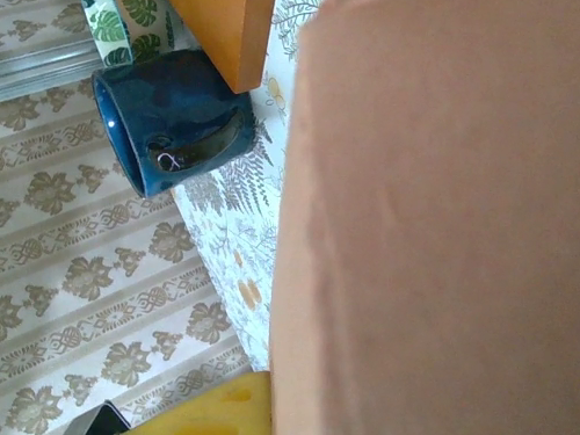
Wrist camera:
### Does the surface at 200,7 lie beyond 650 mm of the camera?
no

### Does the surface at 215,142 lie beyond 400 mm of the camera?
no

### Does the dark blue mug at 174,123 lie beyond 500 mm of the camera?
no

### Does the wooden board at 215,1 lie beyond 170 mm of the camera?
yes

